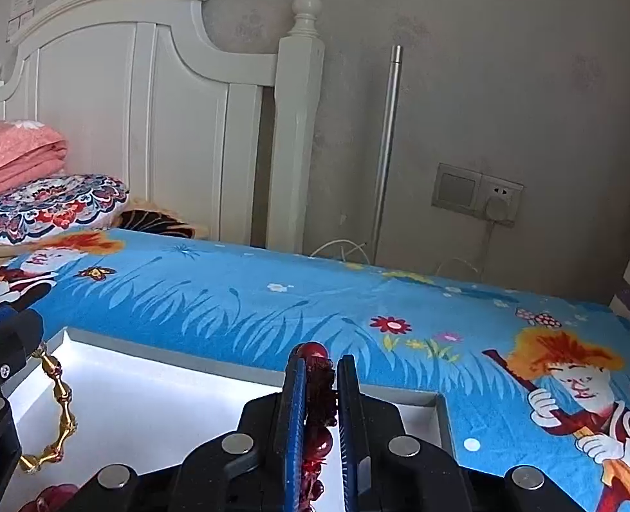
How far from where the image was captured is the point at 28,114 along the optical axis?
1117mm

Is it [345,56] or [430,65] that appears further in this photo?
[345,56]

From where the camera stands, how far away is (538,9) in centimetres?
55.9

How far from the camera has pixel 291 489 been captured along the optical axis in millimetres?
64

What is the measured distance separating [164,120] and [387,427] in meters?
0.972

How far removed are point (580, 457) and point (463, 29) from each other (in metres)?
0.721

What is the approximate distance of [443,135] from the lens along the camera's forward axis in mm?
719

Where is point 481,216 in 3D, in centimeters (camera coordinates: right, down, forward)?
(33.0, -8.1, 73.8)

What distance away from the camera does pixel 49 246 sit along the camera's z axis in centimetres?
45.0

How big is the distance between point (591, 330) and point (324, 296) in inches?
13.26

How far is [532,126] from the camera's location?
64.5cm

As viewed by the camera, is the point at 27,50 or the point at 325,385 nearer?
the point at 325,385

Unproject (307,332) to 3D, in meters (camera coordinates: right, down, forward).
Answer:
(-0.007, 0.070, 0.356)

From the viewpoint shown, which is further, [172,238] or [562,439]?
[172,238]

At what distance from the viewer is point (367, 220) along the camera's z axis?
81.9 cm

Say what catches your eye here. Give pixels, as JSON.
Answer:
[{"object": "dark red bead bracelet", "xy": [316, 428]}]

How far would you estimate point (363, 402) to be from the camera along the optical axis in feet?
0.298

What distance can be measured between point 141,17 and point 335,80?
0.555m
